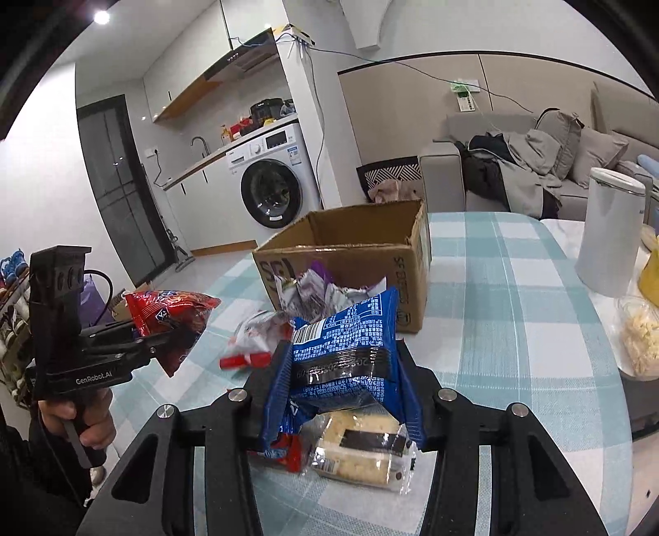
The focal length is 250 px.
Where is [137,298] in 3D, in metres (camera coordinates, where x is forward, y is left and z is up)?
(0.153, 0.162, -0.011)

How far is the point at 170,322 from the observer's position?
0.164 m

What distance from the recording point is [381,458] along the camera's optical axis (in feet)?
0.501

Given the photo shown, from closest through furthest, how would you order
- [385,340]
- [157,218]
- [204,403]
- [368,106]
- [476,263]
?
[385,340], [204,403], [476,263], [368,106], [157,218]

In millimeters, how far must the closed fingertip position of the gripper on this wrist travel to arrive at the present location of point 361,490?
120

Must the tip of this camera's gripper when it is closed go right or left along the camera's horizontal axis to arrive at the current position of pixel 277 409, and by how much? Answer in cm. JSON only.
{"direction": "left", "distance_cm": 2.3}

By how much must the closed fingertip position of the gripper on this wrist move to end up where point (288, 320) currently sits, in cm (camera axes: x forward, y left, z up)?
(11.3, 5.2, 0.3)

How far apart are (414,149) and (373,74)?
26.84 inches

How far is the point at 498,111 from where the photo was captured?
1.140 metres

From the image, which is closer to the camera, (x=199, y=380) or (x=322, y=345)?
(x=322, y=345)

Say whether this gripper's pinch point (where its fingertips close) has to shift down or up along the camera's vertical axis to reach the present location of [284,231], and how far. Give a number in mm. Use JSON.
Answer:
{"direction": "up", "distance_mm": 118}

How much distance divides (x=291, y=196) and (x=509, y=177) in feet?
4.251

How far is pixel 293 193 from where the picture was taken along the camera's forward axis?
1559 millimetres

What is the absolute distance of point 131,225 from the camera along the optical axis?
6.108 feet

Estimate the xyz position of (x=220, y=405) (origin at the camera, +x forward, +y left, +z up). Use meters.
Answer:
(0.068, 0.039, -0.038)

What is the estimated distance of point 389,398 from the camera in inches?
3.39

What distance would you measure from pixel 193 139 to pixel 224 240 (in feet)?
4.564

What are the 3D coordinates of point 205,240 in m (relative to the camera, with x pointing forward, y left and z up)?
(2.420, 1.455, 0.480)

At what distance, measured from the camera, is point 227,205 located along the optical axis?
1996 mm

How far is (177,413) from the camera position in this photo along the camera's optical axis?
2.46 inches

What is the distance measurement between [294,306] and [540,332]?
26.9 centimetres

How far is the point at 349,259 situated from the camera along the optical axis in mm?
249

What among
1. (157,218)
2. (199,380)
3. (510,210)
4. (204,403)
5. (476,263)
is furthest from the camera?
(157,218)

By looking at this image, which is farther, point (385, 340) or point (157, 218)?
point (157, 218)

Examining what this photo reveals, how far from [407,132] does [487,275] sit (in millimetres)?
1699

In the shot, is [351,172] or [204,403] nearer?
[204,403]

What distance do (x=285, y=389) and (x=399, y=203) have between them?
32.4 centimetres
